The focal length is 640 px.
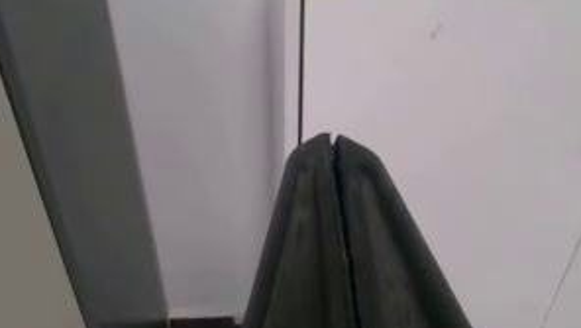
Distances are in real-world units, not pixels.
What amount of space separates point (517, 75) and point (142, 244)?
509 mm

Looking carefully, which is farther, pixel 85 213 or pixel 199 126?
pixel 199 126

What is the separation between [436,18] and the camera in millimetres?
411

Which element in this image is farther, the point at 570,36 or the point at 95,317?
the point at 95,317

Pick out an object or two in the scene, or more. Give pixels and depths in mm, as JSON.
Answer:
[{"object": "white cabinet", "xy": [479, 118], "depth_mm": 458}]

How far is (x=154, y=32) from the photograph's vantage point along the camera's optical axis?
0.692 m

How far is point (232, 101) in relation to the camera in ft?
2.433

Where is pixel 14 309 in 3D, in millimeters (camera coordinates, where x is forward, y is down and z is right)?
(531, 123, -234)

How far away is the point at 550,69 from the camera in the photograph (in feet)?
1.446

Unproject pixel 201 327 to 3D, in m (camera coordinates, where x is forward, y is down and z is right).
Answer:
(0.948, 0.245, -0.135)

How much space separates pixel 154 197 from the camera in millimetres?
814

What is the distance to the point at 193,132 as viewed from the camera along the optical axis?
2.491 ft

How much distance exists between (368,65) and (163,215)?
0.481m

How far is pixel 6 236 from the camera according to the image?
1.595ft

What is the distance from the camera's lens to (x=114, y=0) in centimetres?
67.3

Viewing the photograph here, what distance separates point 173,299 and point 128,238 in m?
0.241

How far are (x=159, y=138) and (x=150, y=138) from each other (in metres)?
0.012
